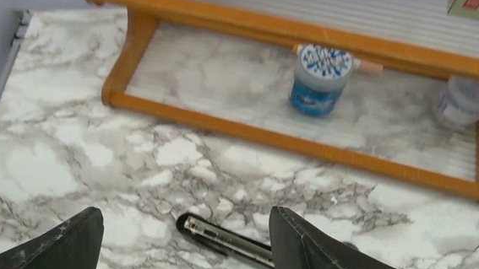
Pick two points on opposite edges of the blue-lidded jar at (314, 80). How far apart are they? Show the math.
Actual span: about 5.8 cm
Edges: (294, 76), (343, 86)
Apparent span = sqrt((343 - 294)^2 + (86 - 76)^2) = 50 px
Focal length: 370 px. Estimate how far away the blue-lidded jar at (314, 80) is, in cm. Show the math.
Distance from the camera = focal length * actual span / apparent span = 370 * 5.8 / 50 = 42.9 cm
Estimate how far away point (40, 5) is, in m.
0.60
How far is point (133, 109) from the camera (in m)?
0.48
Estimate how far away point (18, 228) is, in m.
0.43
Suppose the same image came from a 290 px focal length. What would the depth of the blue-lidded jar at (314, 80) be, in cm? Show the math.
Distance from the camera = focal length * actual span / apparent span = 290 * 5.8 / 50 = 33.6 cm
